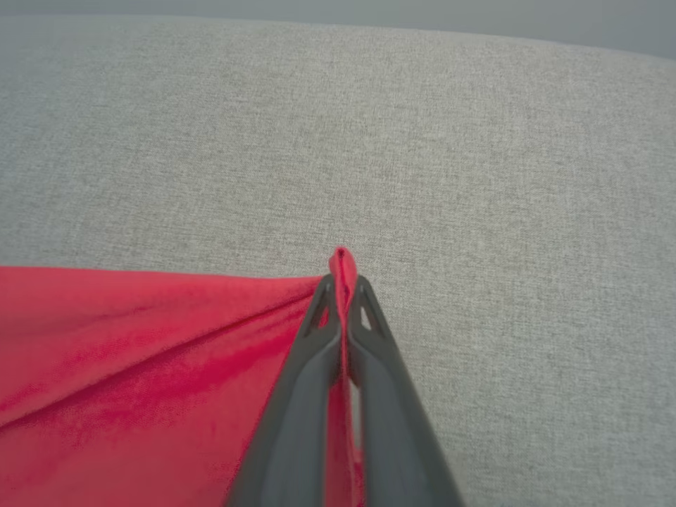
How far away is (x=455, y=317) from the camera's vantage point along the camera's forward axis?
16.4cm

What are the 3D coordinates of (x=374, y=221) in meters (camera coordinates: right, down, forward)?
(0.019, -0.017, 0.181)

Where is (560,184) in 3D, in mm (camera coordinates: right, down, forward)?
(123, -38, 191)

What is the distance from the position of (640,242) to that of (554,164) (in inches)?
2.34

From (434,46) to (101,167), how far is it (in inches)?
8.99

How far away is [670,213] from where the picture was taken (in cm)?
18.7

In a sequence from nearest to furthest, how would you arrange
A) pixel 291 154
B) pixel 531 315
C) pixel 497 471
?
1. pixel 497 471
2. pixel 531 315
3. pixel 291 154

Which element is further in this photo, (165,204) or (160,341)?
(165,204)

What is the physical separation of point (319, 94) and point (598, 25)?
1.203ft

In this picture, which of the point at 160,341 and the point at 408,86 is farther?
the point at 408,86

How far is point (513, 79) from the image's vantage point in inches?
8.86

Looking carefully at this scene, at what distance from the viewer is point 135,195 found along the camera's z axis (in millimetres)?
186

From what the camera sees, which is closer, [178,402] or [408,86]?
[178,402]

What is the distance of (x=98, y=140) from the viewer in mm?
201

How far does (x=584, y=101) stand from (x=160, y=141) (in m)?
0.26

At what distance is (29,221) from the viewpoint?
0.18 meters

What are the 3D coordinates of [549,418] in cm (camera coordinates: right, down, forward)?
(9.2, 7.2, 15.0)

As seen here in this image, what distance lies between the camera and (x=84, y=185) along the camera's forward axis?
189mm

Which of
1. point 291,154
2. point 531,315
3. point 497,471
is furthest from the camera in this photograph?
point 291,154

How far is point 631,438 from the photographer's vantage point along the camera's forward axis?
0.15 m

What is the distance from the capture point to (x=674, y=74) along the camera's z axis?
0.776 ft

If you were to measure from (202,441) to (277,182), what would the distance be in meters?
0.13

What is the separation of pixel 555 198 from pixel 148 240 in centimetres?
21.7
